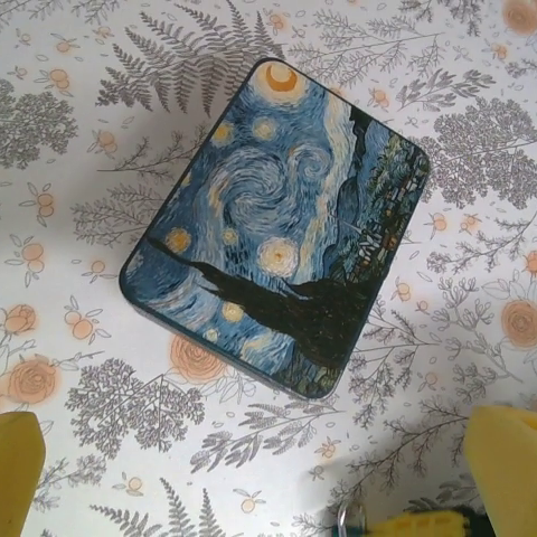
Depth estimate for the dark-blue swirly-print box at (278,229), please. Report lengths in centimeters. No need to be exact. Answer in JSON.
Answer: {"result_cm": 24}
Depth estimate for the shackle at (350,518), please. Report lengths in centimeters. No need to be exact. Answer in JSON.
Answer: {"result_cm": 29}
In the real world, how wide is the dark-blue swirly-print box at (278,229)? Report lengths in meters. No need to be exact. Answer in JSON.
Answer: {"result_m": 0.13}
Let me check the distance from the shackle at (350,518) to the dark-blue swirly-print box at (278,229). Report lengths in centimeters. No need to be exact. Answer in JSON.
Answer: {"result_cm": 20}
